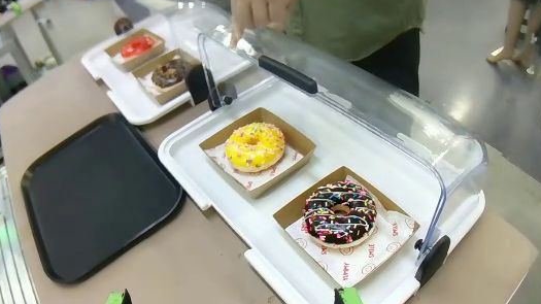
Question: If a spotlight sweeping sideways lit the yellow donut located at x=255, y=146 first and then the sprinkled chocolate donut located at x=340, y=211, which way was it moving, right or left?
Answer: right

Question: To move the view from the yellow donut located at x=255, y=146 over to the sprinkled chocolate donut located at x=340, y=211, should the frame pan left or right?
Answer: right

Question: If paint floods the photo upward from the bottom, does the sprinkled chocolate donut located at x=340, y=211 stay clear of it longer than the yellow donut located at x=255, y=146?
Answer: no

